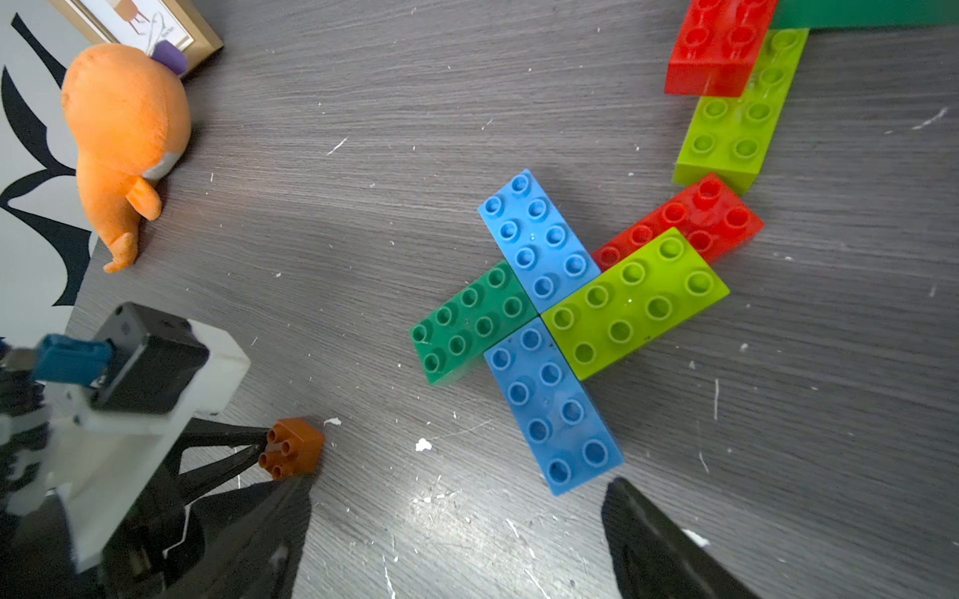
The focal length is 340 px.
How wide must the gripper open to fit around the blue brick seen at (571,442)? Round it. My estimate is 3cm.
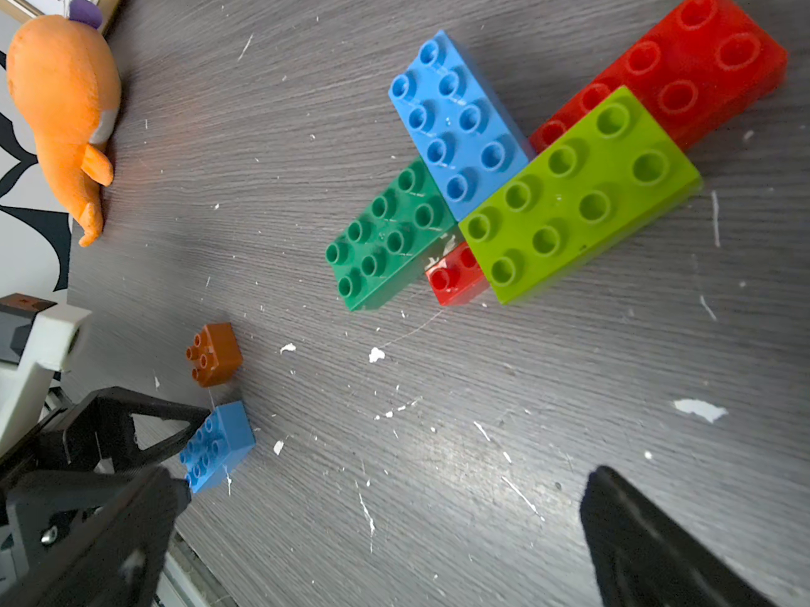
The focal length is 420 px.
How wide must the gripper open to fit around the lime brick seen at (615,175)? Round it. My estimate is 3cm.
